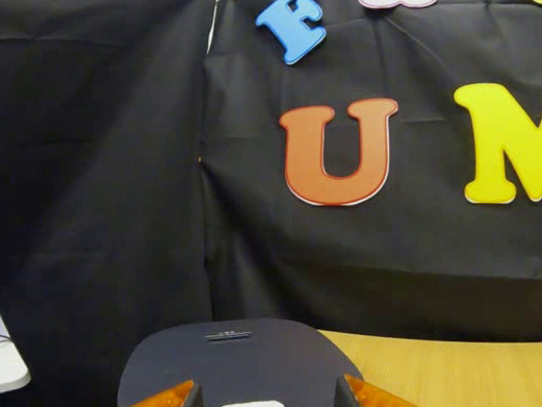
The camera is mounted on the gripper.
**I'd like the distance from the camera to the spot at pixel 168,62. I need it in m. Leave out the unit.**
0.901

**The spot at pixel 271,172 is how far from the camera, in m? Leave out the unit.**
0.827

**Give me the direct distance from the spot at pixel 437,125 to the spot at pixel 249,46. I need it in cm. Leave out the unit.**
62.4

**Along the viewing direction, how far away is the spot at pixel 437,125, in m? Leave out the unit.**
0.603

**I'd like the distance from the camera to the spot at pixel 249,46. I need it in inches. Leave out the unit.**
35.9

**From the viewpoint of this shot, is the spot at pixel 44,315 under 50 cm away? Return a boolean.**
false

